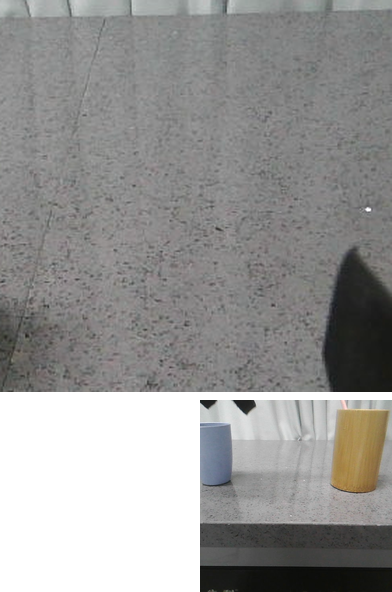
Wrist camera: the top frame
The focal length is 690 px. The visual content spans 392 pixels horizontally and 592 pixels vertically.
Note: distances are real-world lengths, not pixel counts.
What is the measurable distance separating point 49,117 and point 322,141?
0.777 feet

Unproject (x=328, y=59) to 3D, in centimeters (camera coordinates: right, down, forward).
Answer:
(12.8, -13.4, 68.8)

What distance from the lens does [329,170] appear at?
0.55 meters

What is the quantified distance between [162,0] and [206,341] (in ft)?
1.52

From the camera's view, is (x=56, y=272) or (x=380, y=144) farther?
(x=380, y=144)

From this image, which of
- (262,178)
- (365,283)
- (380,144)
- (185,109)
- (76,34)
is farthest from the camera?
(76,34)

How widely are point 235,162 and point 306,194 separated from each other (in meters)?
0.06

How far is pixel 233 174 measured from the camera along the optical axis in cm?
54.5

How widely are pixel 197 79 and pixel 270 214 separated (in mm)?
204

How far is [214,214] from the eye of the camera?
508mm

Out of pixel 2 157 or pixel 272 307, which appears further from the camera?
pixel 2 157

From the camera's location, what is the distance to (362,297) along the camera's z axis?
0.11m

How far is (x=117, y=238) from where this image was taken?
0.49m

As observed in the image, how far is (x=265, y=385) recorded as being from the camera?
0.40 meters

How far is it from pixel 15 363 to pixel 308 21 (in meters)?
0.51

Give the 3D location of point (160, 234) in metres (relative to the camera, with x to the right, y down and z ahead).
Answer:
(-0.025, 0.027, 0.489)

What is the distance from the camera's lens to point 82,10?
0.77 m

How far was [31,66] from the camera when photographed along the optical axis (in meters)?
0.68

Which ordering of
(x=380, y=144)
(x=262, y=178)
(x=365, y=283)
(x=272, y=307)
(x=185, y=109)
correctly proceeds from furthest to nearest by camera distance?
1. (x=185, y=109)
2. (x=380, y=144)
3. (x=262, y=178)
4. (x=272, y=307)
5. (x=365, y=283)

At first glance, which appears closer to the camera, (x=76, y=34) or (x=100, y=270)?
(x=100, y=270)

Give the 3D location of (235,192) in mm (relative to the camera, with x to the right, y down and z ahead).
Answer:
(30, -3, 528)

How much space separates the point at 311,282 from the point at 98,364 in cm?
14.6

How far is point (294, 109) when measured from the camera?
2.023ft
